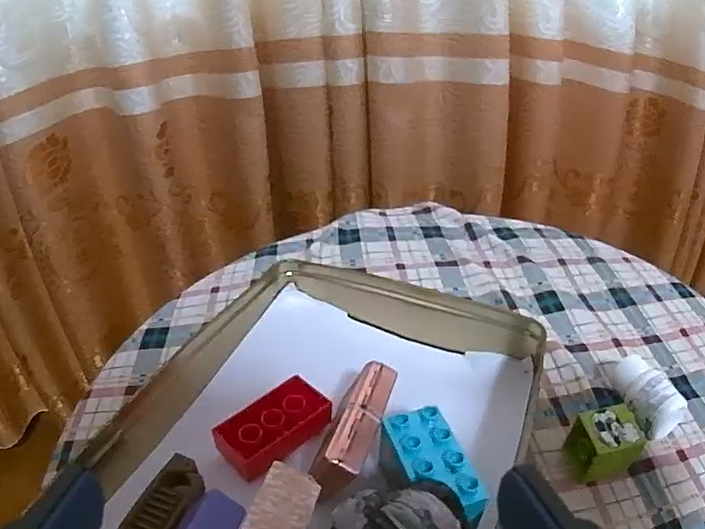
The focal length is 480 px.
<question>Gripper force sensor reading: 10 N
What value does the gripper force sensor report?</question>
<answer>10 N</answer>
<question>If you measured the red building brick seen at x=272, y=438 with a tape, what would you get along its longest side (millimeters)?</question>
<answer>Approx. 66 mm.</answer>
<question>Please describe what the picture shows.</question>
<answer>The picture shows a table with a checked cloth in front of orange and white curtains, holding a shallow tray of assorted small objects with a few more items beside it.</answer>
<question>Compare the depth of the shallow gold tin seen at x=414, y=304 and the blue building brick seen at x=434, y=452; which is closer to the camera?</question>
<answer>The blue building brick.</answer>
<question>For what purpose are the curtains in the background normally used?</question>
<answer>They are normally used to cover a window and block light or provide privacy.</answer>
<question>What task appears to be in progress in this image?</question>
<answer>Picking or placing small objects</answer>
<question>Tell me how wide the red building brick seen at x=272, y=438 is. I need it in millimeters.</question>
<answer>Approx. 37 mm.</answer>
